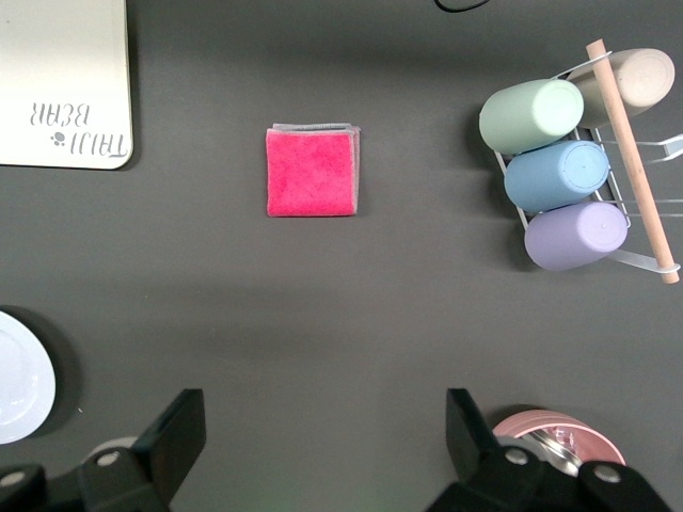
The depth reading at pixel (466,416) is 12.5 centimeters.
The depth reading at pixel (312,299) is 59.9 centimeters.
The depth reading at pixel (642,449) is 62.0 centimeters.
